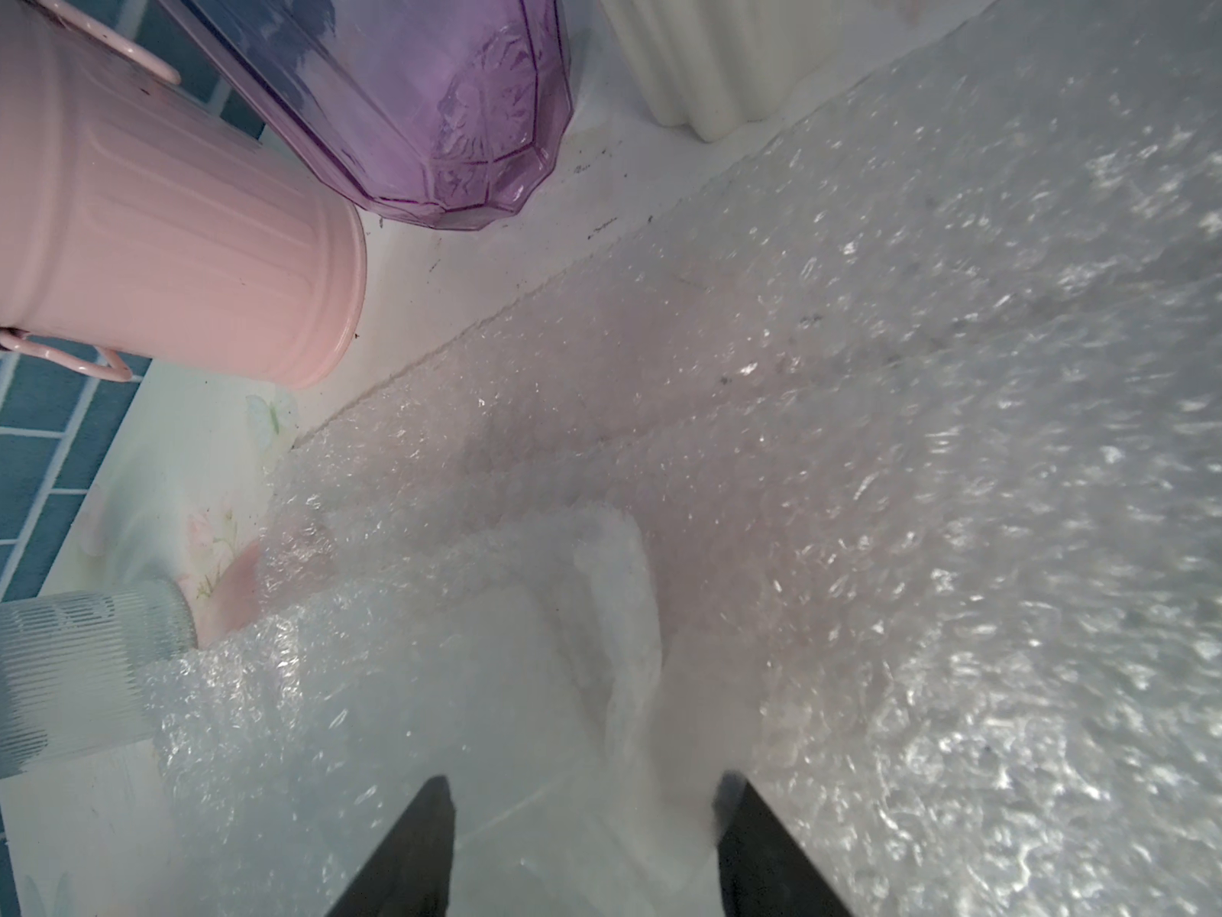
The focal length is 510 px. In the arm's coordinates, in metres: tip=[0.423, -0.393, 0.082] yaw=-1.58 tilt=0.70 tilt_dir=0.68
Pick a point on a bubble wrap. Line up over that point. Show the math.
Bubble wrap: at (939, 390)
Where the gripper would land: (682, 681)
Error right in the picture ≈ 0.063 m
Error up in the picture ≈ 0.071 m
Picture right, in the arm's axes = (cos(yaw), sin(yaw)) = (cos(-1.58), sin(-1.58)) = (-0.009, -1.000)
Picture up, in the arm's axes = (-sin(yaw), cos(yaw)) = (1.000, -0.009)
Move = error right * picture right + error up * picture up = 0.063 * (-0.009, -1.000) + 0.071 * (1.000, -0.009) = (0.070, -0.064) m
Target = tip + move = (0.423, -0.393) + (0.070, -0.064) = (0.493, -0.457) m
Length of the move = sqrt(0.070^2 + (-0.064)^2) = 0.095 m
Already lined up (within 0.02 m)? 0.095 >= 0.02, so no
